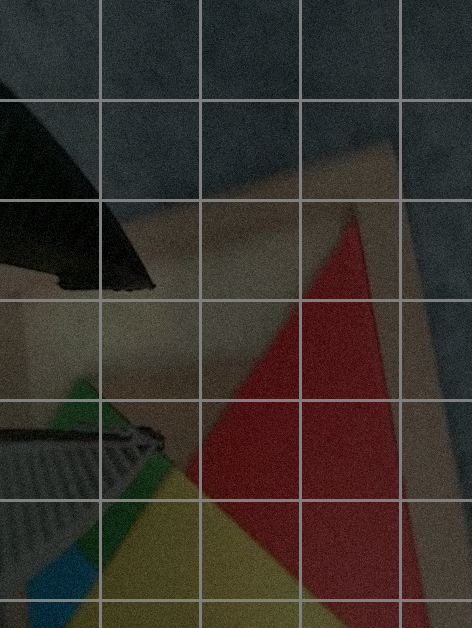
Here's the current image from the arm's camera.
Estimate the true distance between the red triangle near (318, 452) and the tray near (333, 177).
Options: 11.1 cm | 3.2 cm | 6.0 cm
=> 6.0 cm
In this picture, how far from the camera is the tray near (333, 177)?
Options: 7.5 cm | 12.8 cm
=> 12.8 cm
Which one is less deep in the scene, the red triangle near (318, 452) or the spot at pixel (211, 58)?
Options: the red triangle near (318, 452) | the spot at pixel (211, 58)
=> the red triangle near (318, 452)
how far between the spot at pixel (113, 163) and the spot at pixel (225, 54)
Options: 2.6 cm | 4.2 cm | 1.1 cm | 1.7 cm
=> 4.2 cm
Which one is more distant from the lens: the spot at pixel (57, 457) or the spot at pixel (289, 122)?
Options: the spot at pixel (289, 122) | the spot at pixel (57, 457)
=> the spot at pixel (289, 122)
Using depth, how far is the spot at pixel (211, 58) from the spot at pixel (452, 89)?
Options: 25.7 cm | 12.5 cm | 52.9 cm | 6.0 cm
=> 6.0 cm
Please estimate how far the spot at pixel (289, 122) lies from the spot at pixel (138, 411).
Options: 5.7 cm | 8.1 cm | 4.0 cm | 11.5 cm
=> 8.1 cm
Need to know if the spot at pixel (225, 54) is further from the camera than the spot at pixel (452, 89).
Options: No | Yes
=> Yes
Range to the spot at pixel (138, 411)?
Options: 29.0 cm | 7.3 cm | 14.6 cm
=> 14.6 cm
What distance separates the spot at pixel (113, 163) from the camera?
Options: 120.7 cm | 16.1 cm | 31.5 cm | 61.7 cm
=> 16.1 cm
